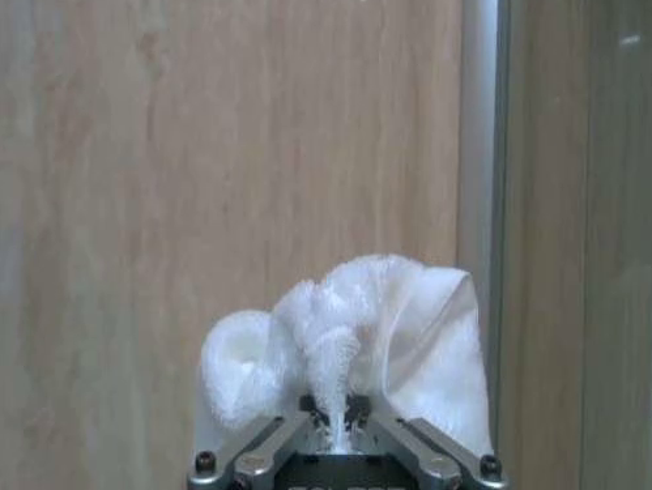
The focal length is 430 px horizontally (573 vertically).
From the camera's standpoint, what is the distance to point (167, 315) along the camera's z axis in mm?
279

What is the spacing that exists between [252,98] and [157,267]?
116 mm

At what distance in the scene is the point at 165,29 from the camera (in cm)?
27.5

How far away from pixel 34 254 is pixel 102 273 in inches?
1.43

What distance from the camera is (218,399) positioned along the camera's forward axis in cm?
18.3

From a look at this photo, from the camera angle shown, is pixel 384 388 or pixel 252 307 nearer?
pixel 384 388

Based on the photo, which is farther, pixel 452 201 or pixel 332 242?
pixel 452 201

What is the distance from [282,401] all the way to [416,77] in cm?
32.7

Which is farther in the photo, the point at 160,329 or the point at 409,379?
the point at 160,329

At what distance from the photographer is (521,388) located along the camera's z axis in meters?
0.439

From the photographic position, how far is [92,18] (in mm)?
247

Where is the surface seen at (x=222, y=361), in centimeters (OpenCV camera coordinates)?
(-4.8, 4.0, 19.1)

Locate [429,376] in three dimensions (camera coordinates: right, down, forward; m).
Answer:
(0.045, 0.043, 0.185)

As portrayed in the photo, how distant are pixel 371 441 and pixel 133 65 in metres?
0.223

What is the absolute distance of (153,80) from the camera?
0.271m

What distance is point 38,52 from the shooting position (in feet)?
0.759

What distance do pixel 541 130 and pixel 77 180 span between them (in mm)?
427

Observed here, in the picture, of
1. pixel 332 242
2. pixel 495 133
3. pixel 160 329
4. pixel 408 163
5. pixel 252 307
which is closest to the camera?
pixel 160 329

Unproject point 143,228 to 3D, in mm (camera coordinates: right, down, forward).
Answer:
(-118, -8, 268)

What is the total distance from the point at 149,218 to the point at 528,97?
395 mm

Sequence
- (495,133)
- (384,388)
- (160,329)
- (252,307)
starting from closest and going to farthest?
(384,388) → (160,329) → (252,307) → (495,133)

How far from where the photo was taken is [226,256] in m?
0.306

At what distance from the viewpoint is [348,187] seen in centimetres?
37.8
